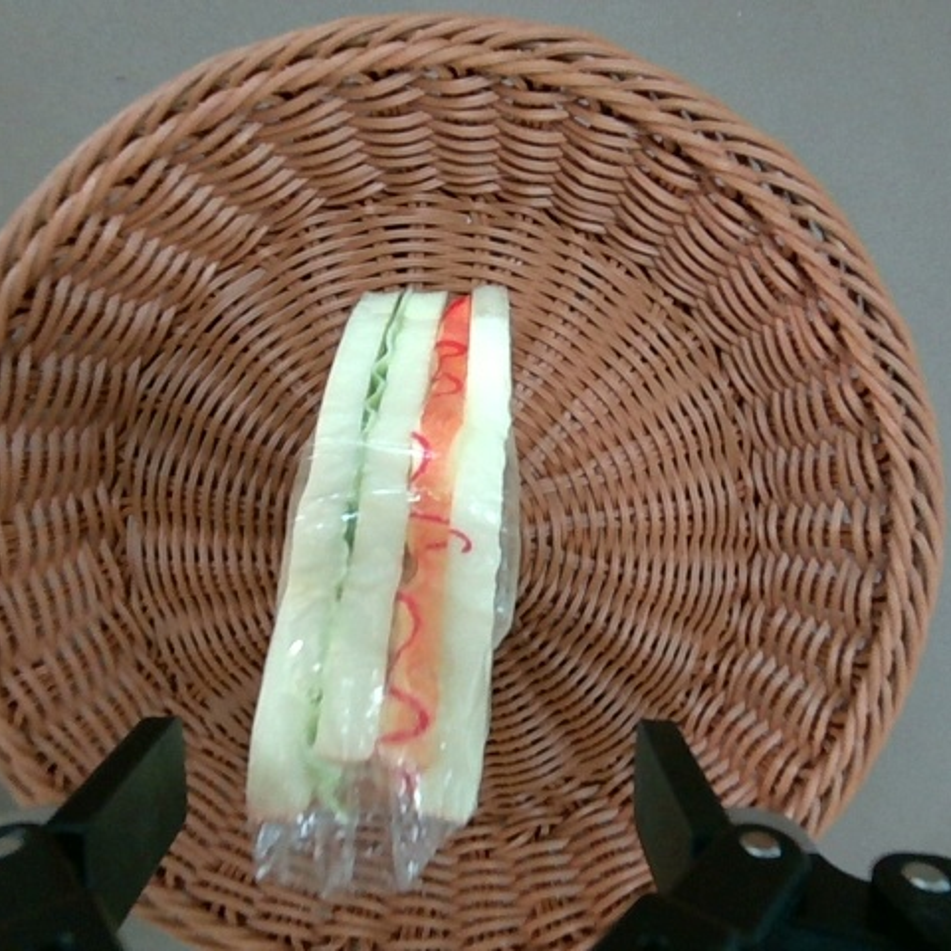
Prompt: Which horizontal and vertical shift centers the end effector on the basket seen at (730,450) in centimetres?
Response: right by 9.9 cm; up by 4.8 cm

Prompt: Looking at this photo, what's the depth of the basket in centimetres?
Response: 25.8 cm

